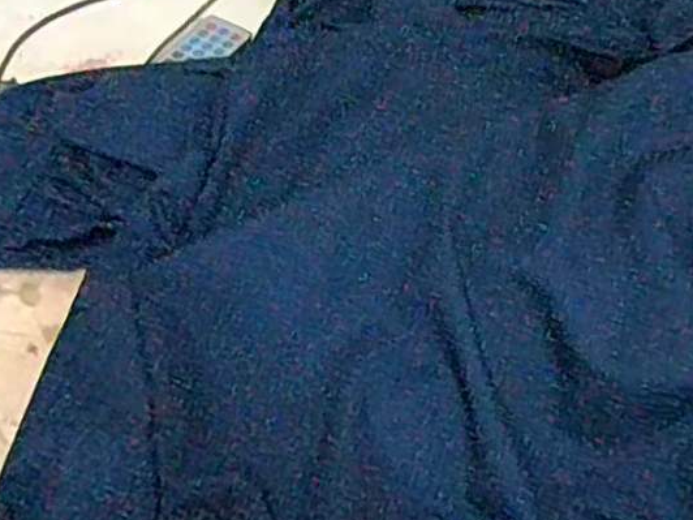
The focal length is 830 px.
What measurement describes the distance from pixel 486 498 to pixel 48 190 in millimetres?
303

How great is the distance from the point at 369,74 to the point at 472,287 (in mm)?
163

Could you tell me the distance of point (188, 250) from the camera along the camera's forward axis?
44.4 centimetres

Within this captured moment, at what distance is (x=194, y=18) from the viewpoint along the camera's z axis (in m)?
0.62

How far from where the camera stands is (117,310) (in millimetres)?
427

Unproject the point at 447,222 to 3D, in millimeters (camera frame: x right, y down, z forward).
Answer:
(56, -21, 456)

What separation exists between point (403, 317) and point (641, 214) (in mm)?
150

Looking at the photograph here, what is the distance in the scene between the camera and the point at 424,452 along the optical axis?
409 mm

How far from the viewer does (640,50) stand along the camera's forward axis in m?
0.54

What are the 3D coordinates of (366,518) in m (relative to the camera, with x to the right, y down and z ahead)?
(0.010, 0.118, 0.394)

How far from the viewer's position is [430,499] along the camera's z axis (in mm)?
400

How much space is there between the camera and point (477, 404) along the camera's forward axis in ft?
1.38

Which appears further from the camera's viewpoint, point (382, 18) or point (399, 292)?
point (382, 18)

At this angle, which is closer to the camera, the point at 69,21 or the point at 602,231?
the point at 602,231

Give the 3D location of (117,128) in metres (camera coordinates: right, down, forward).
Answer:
(-0.137, -0.080, 0.495)

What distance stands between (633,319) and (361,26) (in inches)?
10.83

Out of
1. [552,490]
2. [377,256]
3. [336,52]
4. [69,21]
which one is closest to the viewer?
[552,490]

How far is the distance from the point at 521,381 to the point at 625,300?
73 millimetres

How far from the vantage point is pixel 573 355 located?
16.91 inches

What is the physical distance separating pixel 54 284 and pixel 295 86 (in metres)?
0.18

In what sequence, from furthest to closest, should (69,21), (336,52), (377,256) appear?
(69,21) → (336,52) → (377,256)

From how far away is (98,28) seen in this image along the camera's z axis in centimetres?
60.4

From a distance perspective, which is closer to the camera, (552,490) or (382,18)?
(552,490)
